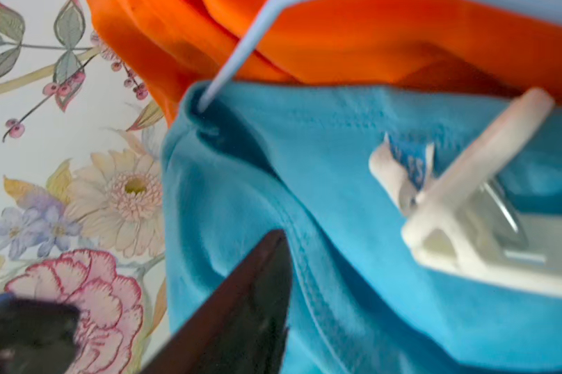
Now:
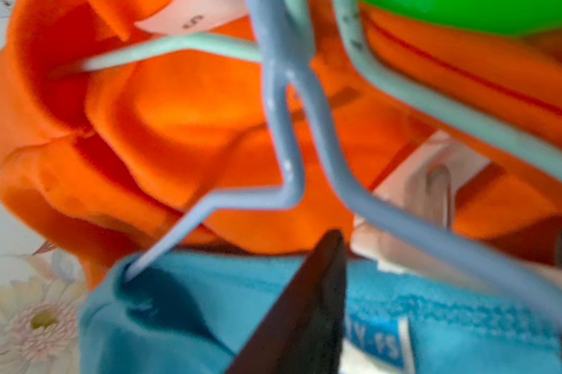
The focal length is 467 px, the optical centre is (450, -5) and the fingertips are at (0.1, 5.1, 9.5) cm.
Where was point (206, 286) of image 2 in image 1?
[268, 123]
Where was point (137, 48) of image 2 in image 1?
out of view
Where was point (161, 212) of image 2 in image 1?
[230, 40]
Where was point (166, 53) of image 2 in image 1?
out of view
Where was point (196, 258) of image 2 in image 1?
[260, 92]
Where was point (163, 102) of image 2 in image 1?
out of view
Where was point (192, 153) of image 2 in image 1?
out of view
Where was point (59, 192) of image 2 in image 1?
[143, 13]
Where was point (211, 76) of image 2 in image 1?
out of view
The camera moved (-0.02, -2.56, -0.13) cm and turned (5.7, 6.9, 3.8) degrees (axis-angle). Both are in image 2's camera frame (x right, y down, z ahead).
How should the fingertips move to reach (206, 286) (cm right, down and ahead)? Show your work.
In image 1: (268, 123)
Lens distortion: small, but non-square pixels can throw off triangulation
Depth by eye ≈ 14.4 cm
Right of the camera ≈ -7.5 cm
Down from the camera ≈ 8.4 cm
From the fingertips = (right, down, depth) - fingertips = (-7.5, 8.4, 14.4) - (0.1, 5.1, 9.5) = (-7.6, 3.3, 4.9) cm
Between the fingers? no
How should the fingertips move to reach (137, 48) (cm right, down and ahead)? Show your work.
In image 1: out of view, so can't triangulate
Depth by eye ≈ 10.5 cm
Right of the camera = (x - centre x) × depth / focal length = (137 - 450) × 10.5 / 467 = -7.0 cm
Down from the camera = (y - centre y) × depth / focal length = (48 - (-5)) × 10.5 / 467 = 1.2 cm
From the fingertips = (right, down, depth) - fingertips = (-7.0, 1.2, 10.5) - (0.1, 5.1, 9.5) = (-7.1, -3.9, 1.0) cm
Between the fingers? no
